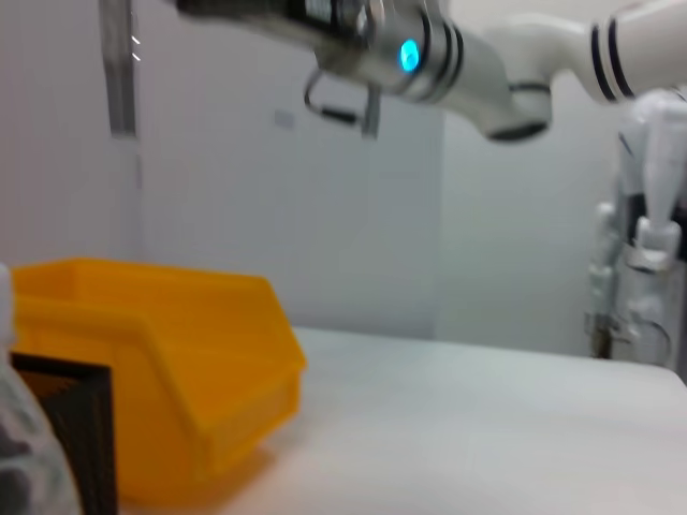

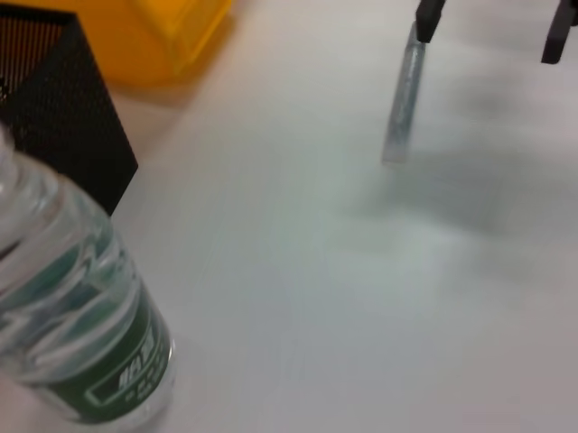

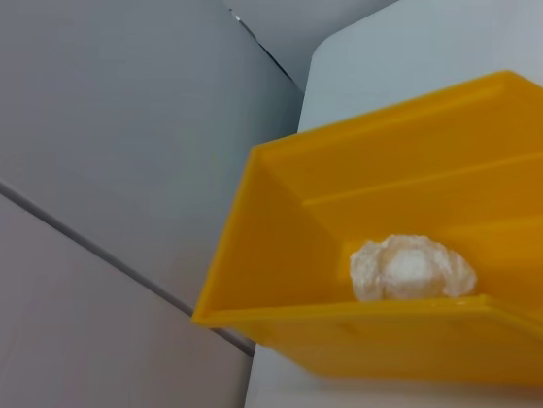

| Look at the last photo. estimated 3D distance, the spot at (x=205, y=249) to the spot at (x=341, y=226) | 0.1 metres |
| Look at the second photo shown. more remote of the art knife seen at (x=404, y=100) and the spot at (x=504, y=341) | the art knife seen at (x=404, y=100) |
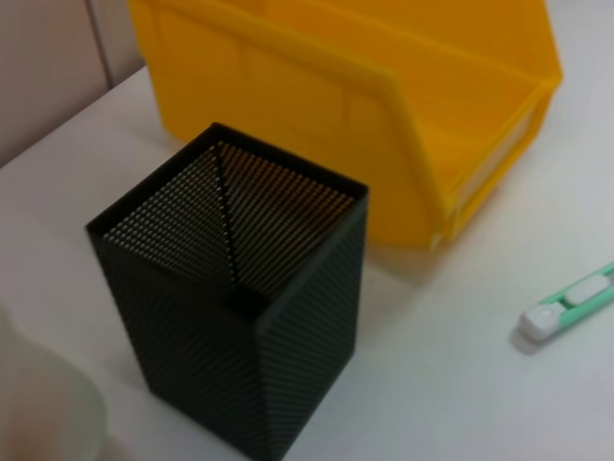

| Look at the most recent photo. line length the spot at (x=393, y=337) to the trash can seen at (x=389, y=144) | 0.1 metres |
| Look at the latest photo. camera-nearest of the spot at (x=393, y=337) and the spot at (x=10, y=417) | the spot at (x=10, y=417) |
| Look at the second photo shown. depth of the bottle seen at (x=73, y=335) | 0.2 metres |
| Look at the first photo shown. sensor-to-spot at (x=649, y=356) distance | 1.7 metres |
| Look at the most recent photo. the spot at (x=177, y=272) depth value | 0.3 metres |
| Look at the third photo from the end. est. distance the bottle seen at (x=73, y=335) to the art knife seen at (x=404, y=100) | 0.3 metres |
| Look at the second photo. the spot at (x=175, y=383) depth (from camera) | 0.3 metres |
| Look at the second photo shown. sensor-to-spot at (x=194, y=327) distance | 0.3 metres |
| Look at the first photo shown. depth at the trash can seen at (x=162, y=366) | 0.4 metres |
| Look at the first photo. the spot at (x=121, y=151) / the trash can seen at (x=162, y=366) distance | 0.5 metres |
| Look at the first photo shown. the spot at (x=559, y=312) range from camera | 2.3 metres |
